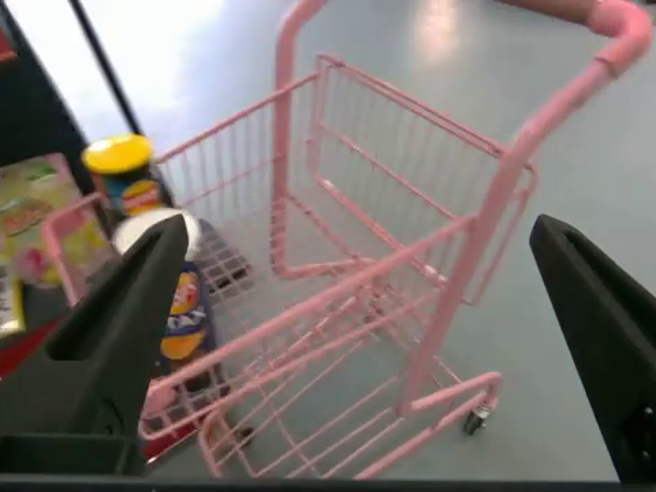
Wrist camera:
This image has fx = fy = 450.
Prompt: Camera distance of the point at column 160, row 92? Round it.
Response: 2.1 metres.

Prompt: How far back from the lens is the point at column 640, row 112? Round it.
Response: 1.9 metres.

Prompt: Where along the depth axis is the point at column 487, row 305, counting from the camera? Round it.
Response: 1.2 metres.

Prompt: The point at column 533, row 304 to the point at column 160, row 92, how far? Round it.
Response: 1.9 metres.

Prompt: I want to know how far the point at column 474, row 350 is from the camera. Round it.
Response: 1.2 metres.

